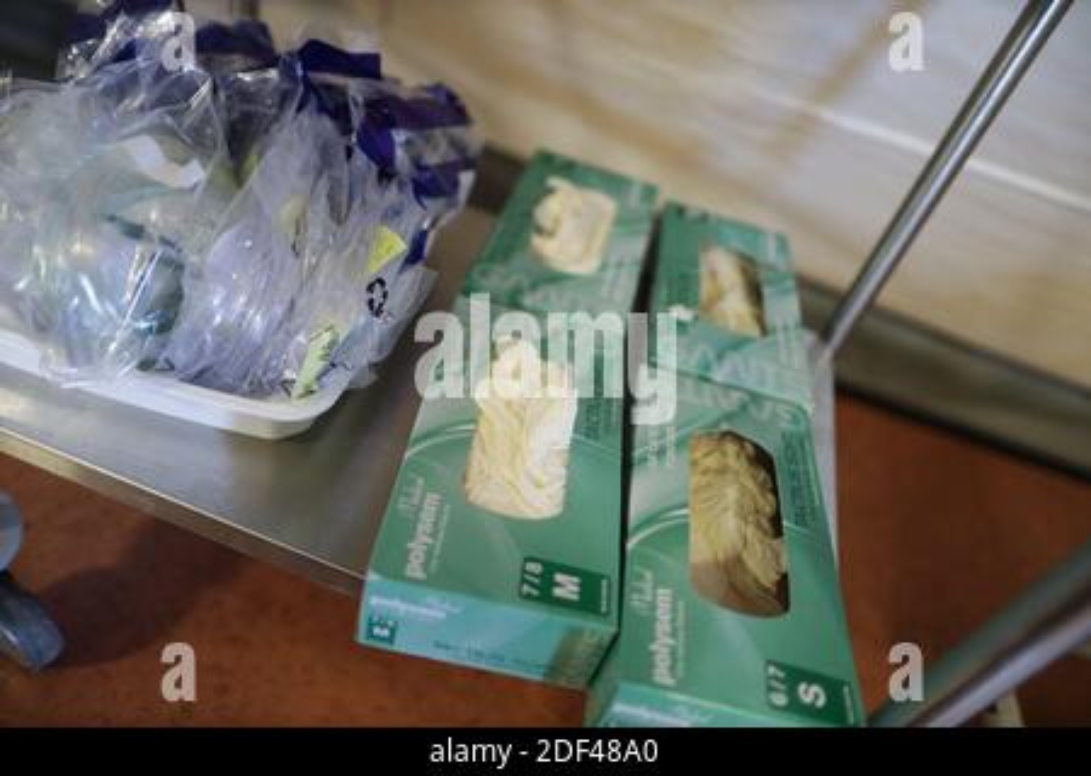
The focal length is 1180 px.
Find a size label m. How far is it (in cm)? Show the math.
Pixel: (563, 585)
Endpoints: (520, 575), (609, 597)
Size in the image = sqrt((609 - 520)^2 + (597 - 575)^2) = 92 px
Real size: about 4.5 cm
Distance = focal length * real size / size in the image = 1180 * 4.5 / 92 = 57.7 cm
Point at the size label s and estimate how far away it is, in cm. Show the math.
Pixel: (808, 694)
Endpoints: (767, 677), (854, 714)
Size in the image = sqrt((854 - 767)^2 + (714 - 677)^2) = 95 px
Real size: about 4.6 cm
Distance = focal length * real size / size in the image = 1180 * 4.6 / 95 = 57.1 cm
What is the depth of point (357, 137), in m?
0.696
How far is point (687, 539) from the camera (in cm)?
62.1
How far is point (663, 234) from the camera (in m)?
0.814
